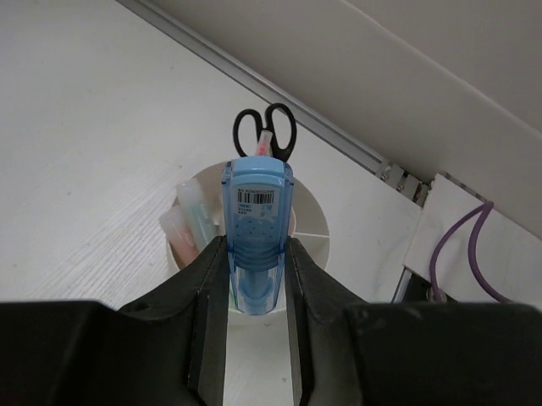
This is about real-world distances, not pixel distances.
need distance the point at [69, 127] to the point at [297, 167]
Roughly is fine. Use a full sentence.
The real-world distance between the point at [69, 127] and the point at [297, 167] is approximately 0.29 m.
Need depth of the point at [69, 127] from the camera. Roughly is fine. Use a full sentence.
As far as I can tell, the point at [69, 127] is 0.39 m from the camera.
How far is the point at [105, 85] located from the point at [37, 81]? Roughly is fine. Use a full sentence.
distance from the point at [105, 85] to the point at [37, 81] is roughly 0.08 m
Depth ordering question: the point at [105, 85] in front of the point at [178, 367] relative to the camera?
No.
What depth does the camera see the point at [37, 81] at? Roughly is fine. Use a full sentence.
The picture puts the point at [37, 81] at a depth of 0.41 m.
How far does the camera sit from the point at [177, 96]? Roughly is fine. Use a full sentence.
In this image, the depth of the point at [177, 96] is roughly 0.46 m.
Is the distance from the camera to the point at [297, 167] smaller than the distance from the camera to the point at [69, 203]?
No.
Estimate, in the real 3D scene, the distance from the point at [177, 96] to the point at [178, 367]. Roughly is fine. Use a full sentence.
The distance from the point at [177, 96] to the point at [178, 367] is 0.45 m.
